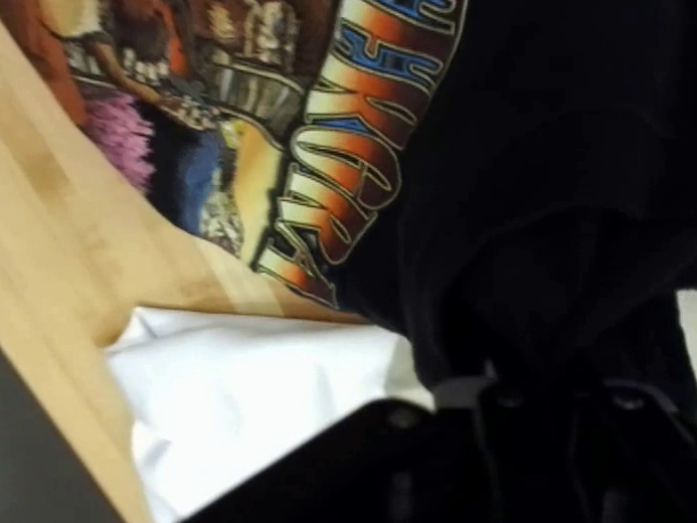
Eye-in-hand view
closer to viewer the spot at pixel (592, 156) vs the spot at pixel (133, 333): the spot at pixel (592, 156)
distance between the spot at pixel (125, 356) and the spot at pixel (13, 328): 104 mm
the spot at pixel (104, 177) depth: 409 mm
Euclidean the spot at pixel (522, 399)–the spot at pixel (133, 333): 346 mm
